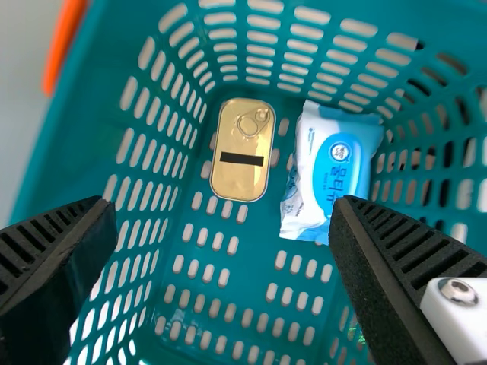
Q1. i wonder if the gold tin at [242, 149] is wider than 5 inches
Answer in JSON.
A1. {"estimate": false}

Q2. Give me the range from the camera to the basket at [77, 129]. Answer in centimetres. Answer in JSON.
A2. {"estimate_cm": 15.3}

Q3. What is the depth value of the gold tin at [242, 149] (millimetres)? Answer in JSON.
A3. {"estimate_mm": 295}

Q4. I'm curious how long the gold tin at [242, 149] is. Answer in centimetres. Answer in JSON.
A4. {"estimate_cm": 10.2}

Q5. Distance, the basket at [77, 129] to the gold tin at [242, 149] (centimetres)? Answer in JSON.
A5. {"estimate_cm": 16.5}

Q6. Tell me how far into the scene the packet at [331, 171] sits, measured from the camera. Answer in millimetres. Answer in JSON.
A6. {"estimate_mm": 285}

